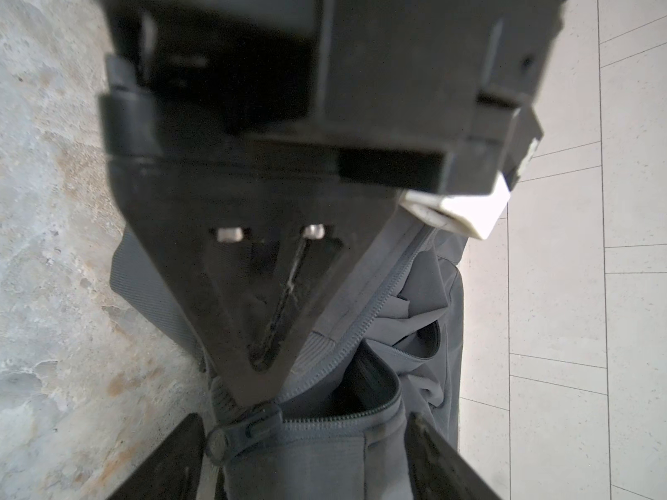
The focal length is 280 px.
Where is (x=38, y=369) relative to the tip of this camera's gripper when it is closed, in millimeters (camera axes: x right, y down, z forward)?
(-138, 2, 33)

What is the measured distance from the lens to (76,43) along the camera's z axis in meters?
0.150

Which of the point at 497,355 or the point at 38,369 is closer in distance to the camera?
the point at 38,369

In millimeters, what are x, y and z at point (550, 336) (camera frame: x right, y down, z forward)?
(359, 137, 513)

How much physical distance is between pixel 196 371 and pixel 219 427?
0.115 metres

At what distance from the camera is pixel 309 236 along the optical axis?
0.228 ft

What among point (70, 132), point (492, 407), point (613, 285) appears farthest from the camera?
point (492, 407)

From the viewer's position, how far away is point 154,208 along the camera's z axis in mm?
48

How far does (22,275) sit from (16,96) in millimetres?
86

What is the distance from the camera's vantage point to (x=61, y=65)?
0.144 meters

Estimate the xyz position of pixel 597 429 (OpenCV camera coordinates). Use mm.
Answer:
(401, 258, 472)

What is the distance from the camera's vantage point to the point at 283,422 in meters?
0.096

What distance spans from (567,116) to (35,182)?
0.673m

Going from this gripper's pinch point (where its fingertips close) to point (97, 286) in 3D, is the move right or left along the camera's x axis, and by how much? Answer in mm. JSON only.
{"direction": "left", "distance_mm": 124}

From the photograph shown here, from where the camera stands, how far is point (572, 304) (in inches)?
19.63

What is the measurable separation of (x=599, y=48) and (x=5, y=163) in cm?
72.3

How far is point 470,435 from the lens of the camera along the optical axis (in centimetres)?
57.0

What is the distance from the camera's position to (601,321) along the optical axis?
47.5 centimetres

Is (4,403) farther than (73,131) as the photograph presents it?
No

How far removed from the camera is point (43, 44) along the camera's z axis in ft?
0.456

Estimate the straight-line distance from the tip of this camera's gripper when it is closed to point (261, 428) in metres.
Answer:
0.013

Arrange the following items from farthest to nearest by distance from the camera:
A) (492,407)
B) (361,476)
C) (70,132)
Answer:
(492,407) → (70,132) → (361,476)

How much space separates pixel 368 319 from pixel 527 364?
53.7 cm

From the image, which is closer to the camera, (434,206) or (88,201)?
(434,206)

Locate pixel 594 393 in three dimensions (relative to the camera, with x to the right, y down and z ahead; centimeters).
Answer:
(39.9, 20.8, 47.7)

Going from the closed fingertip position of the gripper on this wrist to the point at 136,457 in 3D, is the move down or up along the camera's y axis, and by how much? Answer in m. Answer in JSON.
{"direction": "down", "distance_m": 0.063}
